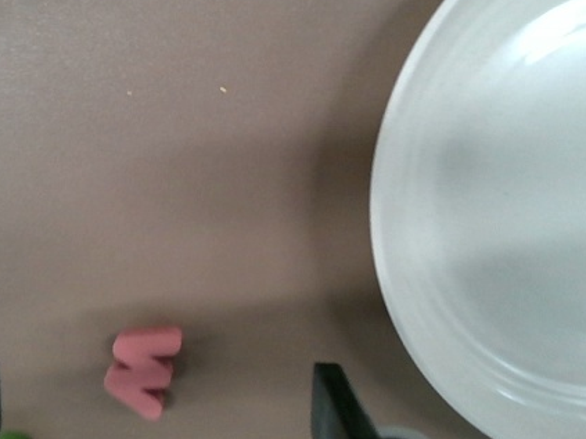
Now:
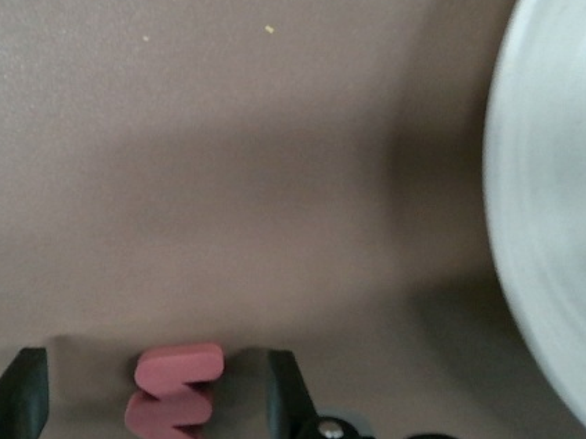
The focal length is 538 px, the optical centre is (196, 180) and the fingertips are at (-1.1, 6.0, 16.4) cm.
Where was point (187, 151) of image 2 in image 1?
[158, 179]
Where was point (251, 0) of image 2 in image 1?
[210, 67]
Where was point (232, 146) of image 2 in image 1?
[192, 176]
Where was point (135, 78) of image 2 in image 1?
[119, 122]
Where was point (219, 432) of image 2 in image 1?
[176, 395]
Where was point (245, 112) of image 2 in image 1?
[204, 151]
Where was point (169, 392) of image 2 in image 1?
[139, 363]
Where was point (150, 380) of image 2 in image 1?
[124, 353]
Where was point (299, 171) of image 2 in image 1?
[243, 196]
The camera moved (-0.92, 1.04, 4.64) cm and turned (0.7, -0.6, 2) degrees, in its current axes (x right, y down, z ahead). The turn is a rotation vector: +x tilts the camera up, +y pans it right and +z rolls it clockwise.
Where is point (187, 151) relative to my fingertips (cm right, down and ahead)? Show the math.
Match in image 1: (158, 179)
Lens distortion: small
With the camera's turn undone = (158, 179) rotated by (-0.7, 0.6, -2) degrees = (164, 187)
Shift in y = 187 - 151 = 36 px
Pixels from centre = 187 - 180 = 7 px
Depth = (focal length * move down - pixels from centre * move ahead) / shift = (538 * 1.04 - 7 * 4.64) / 36 = (559.52 - 32.48) / 36 = 527.04 / 36 = 14.6 cm
Right of the camera = (x - centre x) * depth / focal length = (187 - 196) * 14.6 / 538 = -0.2 cm
Down from the camera = (y - centre y) * depth / focal length = (151 - 180) * 14.6 / 538 = -0.8 cm
Offset = (right, down, depth) - fingertips = (-0.2, -0.8, 14.6) - (-1.1, 6.0, 16.4) = (0.9, -6.8, -1.8) cm
Would the fingertips close on that exact spot? no
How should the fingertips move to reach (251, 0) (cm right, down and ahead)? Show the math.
Match in image 1: (210, 67)
Lens distortion: small
With the camera's turn undone = (210, 67) rotated by (-0.7, 0.6, -2) degrees = (212, 73)
Shift in y = 73 - 0 = 73 px
Pixels from centre = 73 - 180 = -107 px
Depth = (focal length * move down - pixels from centre * move ahead) / shift = (538 * 1.04 - (-107) * 4.64) / 73 = (559.52 - (-496.48)) / 73 = 1056 / 73 = 14.5 cm
Right of the camera = (x - centre x) * depth / focal length = (251 - 196) * 14.5 / 538 = 1.5 cm
Down from the camera = (y - centre y) * depth / focal length = (0 - 180) * 14.5 / 538 = -4.9 cm
Offset = (right, down, depth) - fingertips = (1.5, -4.9, 14.5) - (-1.1, 6.0, 16.4) = (2.6, -10.9, -1.9) cm
Would the fingertips close on that exact spot? no
